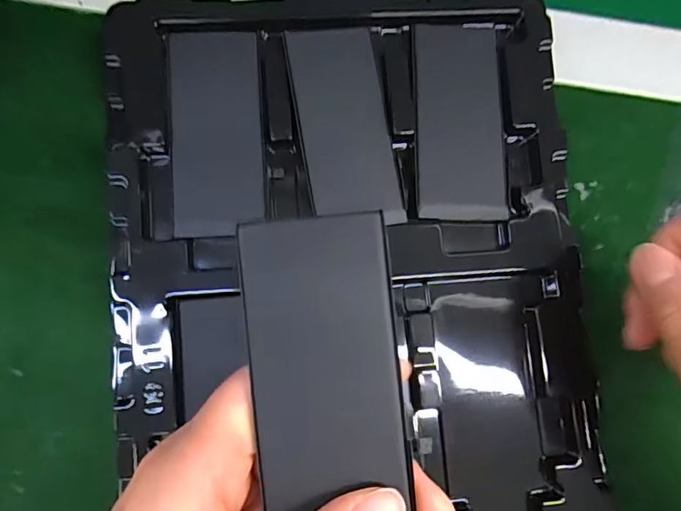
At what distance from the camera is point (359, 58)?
0.258 metres

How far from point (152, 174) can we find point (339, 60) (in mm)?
105

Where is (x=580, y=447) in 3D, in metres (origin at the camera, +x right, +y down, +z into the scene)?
(0.110, 0.088, 0.241)

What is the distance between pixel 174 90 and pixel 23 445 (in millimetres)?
177

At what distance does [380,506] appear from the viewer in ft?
0.482

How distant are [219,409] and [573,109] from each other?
0.764 ft

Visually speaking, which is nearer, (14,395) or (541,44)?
(14,395)

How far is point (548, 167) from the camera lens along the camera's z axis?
25.6cm

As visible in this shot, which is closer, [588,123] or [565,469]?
[565,469]

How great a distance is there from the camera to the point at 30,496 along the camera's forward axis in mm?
232

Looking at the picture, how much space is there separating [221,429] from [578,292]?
18.2 centimetres

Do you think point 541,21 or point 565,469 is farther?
point 541,21

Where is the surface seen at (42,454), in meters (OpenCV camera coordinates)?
(-0.134, 0.090, 0.237)

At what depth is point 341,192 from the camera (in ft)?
0.820

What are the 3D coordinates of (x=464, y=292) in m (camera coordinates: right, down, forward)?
(0.060, 0.018, 0.255)

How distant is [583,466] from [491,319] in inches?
3.03

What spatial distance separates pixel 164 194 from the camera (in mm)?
244

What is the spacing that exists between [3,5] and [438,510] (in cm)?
29.3

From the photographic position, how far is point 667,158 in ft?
0.896

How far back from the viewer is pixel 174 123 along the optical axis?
0.249m

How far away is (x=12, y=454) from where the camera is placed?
236mm
